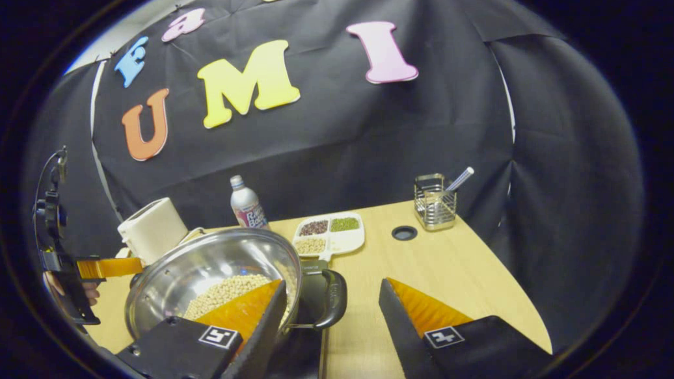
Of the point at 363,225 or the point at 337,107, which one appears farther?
the point at 337,107

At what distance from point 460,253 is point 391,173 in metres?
0.40

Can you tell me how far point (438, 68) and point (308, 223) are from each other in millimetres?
692

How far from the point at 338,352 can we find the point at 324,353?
17mm

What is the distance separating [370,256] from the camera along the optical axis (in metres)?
0.37

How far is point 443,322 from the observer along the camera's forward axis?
0.07m

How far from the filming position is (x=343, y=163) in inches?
25.89

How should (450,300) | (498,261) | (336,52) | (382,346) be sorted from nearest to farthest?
(382,346)
(450,300)
(498,261)
(336,52)

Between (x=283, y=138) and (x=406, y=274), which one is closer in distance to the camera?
(x=406, y=274)

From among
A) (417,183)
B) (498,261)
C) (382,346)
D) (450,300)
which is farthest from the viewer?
(417,183)

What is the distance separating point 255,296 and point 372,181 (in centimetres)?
59.7

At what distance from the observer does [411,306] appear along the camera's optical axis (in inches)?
3.70

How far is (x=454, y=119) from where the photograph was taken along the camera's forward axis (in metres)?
0.57

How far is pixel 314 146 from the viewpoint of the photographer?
64.4 centimetres

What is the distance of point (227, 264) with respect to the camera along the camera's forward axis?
282 mm

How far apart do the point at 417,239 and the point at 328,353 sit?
292 millimetres

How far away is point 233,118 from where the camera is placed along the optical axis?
0.61 m

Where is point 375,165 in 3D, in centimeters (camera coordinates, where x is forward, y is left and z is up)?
(65.3, -12.2, 8.7)

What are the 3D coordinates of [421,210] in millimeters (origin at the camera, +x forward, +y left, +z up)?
(443, -189, -51)

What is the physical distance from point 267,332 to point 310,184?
0.62 meters

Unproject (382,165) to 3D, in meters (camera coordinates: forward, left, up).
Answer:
(0.652, -0.143, 0.087)

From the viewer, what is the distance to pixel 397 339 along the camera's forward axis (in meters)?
0.08

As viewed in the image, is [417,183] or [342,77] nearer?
[417,183]
